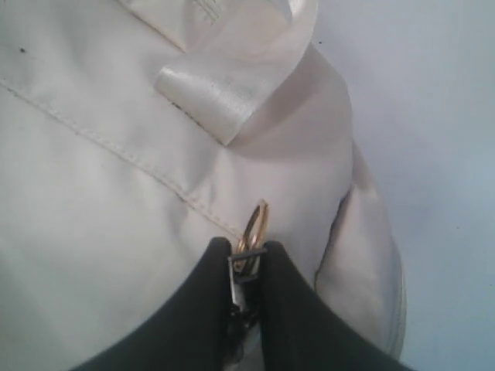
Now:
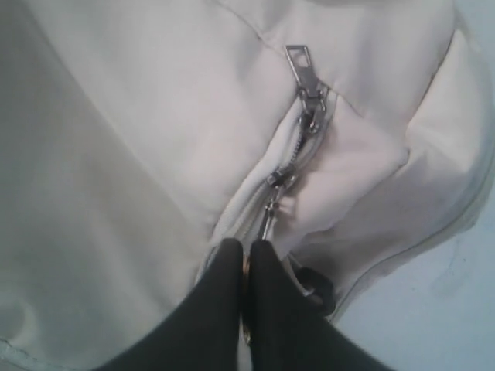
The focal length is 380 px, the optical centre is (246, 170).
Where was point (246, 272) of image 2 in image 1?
on the gripper
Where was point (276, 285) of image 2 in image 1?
on the gripper
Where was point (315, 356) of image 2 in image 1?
on the gripper
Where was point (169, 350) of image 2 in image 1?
on the gripper
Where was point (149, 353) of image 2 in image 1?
on the gripper
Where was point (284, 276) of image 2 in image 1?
on the gripper
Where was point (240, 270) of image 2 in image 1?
on the gripper
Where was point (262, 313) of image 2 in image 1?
on the gripper
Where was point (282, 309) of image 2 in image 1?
on the gripper
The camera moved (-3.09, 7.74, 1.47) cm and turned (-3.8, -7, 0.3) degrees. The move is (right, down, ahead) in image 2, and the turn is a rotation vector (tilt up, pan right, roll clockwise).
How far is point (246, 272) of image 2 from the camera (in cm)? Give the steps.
In image 1: it moves with the camera, so can't triangulate
Depth ≈ 10.2 cm
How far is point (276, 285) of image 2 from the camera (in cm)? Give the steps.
In image 1: it moves with the camera, so can't triangulate
Depth ≈ 8.9 cm
